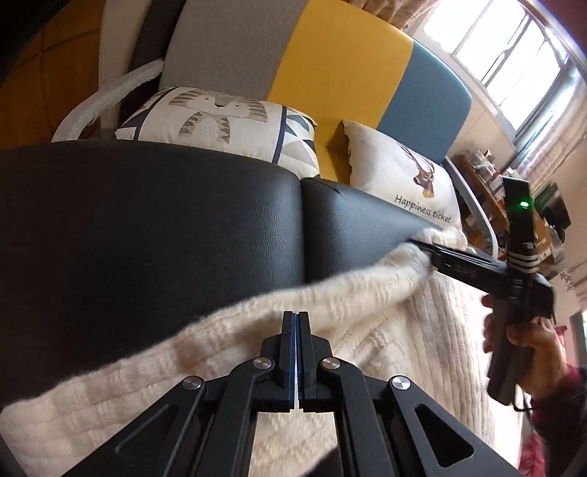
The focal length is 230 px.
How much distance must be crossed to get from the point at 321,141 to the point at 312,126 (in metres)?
0.128

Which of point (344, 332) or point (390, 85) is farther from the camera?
point (390, 85)

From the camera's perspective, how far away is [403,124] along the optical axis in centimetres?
64.4

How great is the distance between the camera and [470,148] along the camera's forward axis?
3.065 ft

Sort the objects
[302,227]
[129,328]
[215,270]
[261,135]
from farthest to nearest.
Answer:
[261,135]
[302,227]
[215,270]
[129,328]

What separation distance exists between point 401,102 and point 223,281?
812 mm

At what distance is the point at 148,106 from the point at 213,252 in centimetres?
48.9

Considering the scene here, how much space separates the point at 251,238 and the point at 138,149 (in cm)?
17.9

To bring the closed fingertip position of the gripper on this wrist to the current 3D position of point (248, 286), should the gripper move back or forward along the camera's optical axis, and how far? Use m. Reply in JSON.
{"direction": "forward", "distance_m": 0.036}

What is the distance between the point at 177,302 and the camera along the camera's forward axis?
0.461 ft

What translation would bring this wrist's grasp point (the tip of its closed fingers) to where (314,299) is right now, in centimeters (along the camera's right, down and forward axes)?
(1.4, -0.6, 1.8)

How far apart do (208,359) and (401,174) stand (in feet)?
2.179

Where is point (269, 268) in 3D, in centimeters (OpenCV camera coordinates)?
(-1.9, 1.0, 18.1)

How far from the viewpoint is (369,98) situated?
0.581 meters

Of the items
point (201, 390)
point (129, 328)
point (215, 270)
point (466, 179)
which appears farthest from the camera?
point (466, 179)

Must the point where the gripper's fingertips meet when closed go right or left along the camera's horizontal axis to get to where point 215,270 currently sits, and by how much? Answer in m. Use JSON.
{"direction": "left", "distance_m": 0.058}

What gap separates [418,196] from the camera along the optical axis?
600 mm

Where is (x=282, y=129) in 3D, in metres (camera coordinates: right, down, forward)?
(-0.026, -0.292, 0.466)

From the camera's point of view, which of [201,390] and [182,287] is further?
[182,287]

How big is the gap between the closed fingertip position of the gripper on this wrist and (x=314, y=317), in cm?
2.0

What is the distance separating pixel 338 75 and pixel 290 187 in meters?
0.573

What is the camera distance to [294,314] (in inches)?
4.72

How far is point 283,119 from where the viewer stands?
0.490 meters

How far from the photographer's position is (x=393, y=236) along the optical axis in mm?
257

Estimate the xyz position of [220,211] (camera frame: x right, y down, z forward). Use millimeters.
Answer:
(-65, -40, 193)

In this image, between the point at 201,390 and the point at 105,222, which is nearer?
the point at 201,390

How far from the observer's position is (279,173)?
0.812 ft
